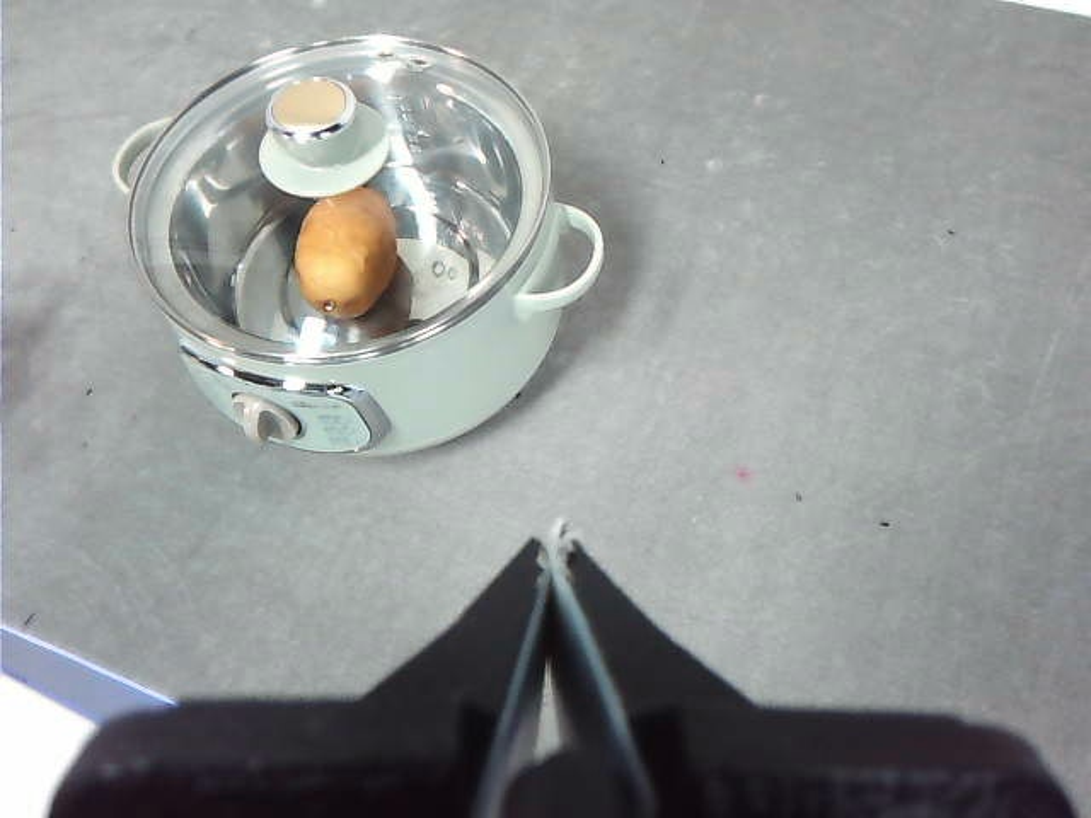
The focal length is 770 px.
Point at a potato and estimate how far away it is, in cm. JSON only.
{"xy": [345, 254], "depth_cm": 45.1}
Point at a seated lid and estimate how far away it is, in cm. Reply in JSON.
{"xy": [314, 150], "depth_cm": 41.2}
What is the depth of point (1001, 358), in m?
0.529
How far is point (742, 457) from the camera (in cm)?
50.2
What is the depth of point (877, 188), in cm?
60.0
